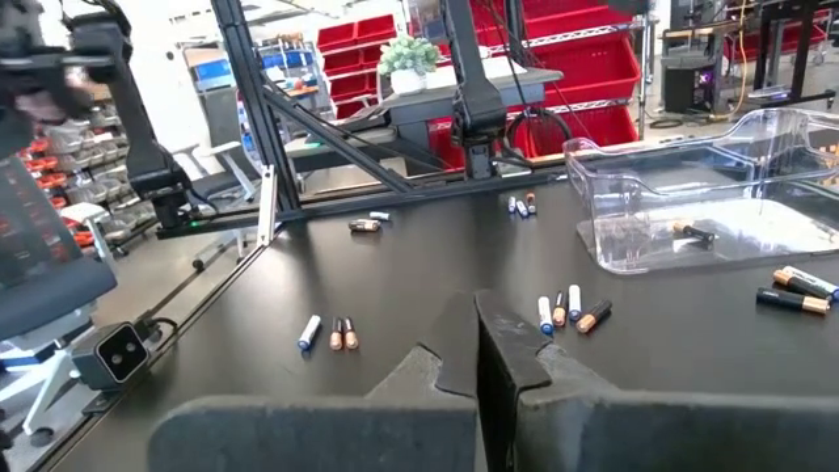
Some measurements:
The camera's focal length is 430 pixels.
left or right: which way should the dark copper-tipped battery at (598,314) move to be centred horizontally in the shot?
Answer: left
is the white battery at (304,342) sitting to the left of the fingers? Return a boolean.
Answer: true
